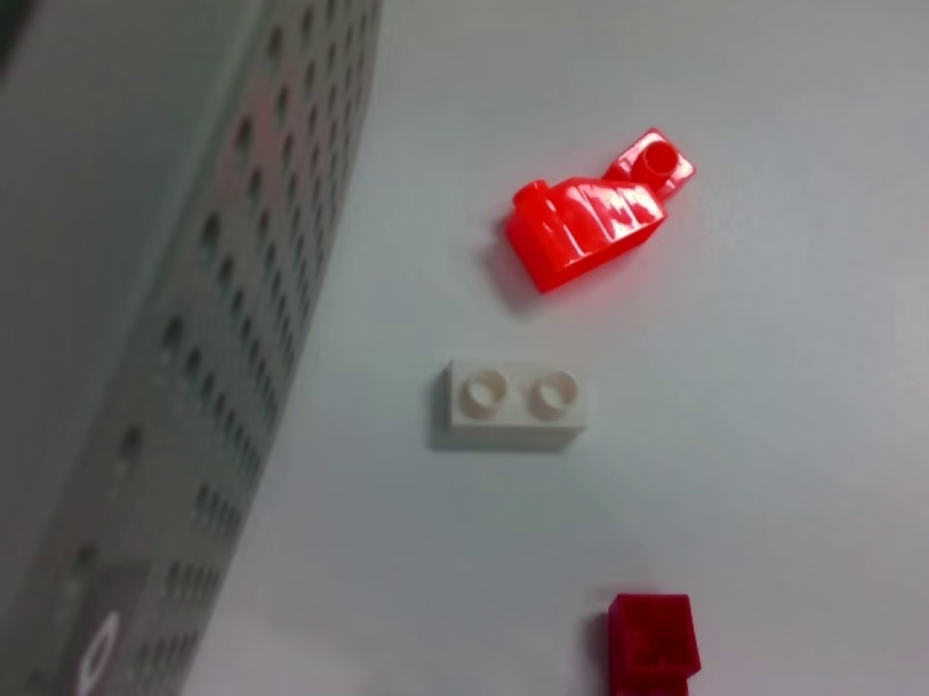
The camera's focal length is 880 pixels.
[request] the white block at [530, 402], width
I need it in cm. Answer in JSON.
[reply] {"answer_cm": 2}
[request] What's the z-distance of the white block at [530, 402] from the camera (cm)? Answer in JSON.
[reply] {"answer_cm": 20}
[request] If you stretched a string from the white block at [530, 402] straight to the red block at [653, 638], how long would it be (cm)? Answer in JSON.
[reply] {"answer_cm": 6}
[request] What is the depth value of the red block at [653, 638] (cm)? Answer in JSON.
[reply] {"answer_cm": 18}
